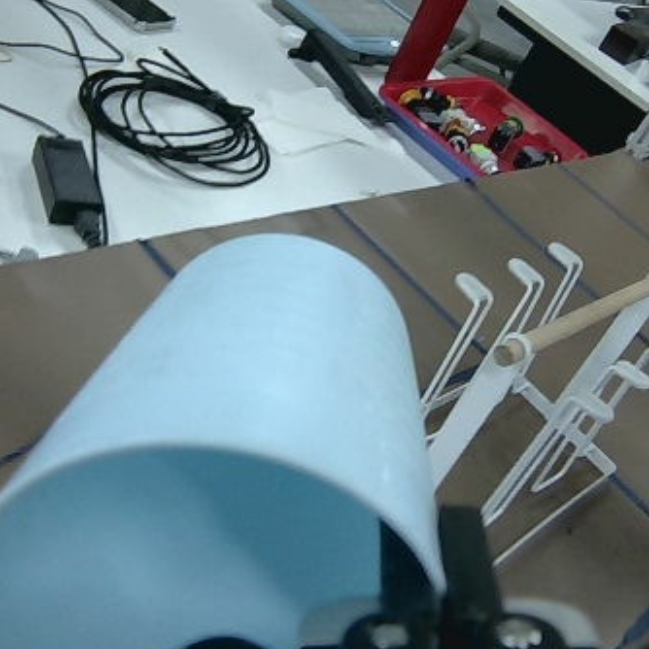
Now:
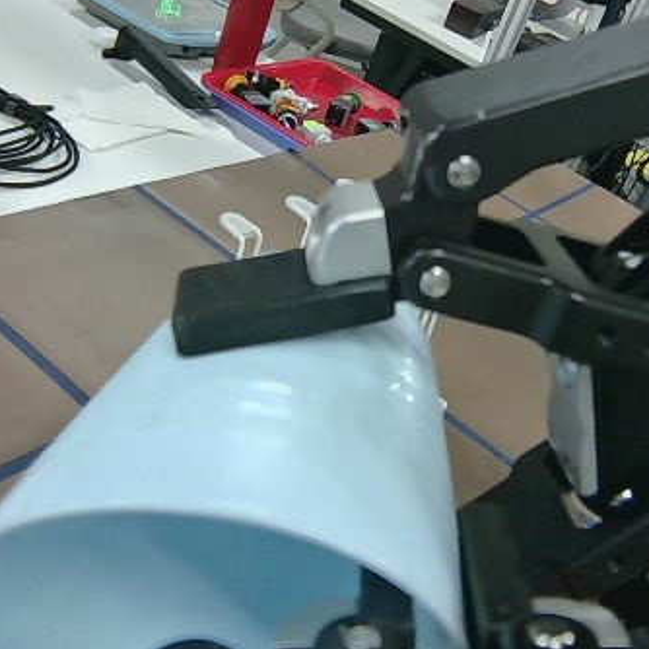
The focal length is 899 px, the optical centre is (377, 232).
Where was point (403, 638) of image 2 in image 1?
on the gripper
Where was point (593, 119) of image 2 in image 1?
moved
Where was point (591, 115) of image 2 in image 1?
moved
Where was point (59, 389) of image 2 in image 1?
hidden
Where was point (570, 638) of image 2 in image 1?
on the gripper
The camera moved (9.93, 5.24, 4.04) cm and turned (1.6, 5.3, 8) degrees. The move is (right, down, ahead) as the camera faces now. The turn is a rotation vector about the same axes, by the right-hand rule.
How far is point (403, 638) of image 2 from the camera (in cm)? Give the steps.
Match in image 1: it moves with the camera, so can't triangulate
Depth by eye ≈ 11.3 cm
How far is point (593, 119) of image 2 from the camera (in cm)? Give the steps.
Match in image 1: it moved, so can't triangulate
Depth by eye ≈ 15.3 cm
